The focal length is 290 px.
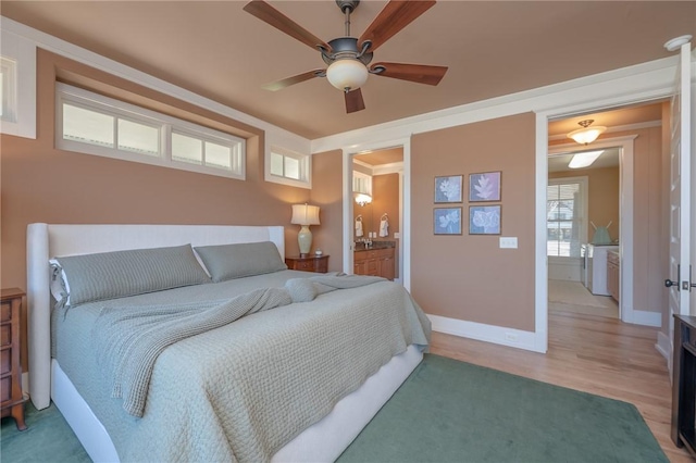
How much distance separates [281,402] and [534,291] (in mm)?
2823

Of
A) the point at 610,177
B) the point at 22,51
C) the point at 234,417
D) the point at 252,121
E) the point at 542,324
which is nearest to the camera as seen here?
the point at 234,417

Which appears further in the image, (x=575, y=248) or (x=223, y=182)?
(x=575, y=248)

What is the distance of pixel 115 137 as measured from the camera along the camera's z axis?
8.86 feet

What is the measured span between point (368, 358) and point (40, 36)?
322 cm

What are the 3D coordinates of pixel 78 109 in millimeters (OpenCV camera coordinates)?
(-2304, -1047, 2520)

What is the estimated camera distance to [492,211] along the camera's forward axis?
325cm

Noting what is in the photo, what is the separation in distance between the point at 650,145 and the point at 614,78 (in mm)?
1715

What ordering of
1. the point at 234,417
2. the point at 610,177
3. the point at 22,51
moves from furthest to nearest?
the point at 610,177, the point at 22,51, the point at 234,417

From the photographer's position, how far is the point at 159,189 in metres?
2.87

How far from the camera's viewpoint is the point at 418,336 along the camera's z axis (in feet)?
8.05

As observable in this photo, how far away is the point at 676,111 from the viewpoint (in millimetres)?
2215

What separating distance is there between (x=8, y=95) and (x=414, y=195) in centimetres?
368

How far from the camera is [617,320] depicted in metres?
3.88

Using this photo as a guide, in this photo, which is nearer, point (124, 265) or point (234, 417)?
point (234, 417)

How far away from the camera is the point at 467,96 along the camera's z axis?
10.2ft

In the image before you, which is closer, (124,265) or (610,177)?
(124,265)

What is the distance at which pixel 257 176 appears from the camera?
3793mm

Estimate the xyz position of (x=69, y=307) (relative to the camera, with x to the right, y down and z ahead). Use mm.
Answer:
(-1748, 474, 1844)

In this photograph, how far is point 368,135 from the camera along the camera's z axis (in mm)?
4066

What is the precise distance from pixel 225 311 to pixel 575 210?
755cm

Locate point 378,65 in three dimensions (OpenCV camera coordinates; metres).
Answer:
(0.19, -1.03, 1.83)

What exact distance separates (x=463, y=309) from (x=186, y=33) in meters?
3.65
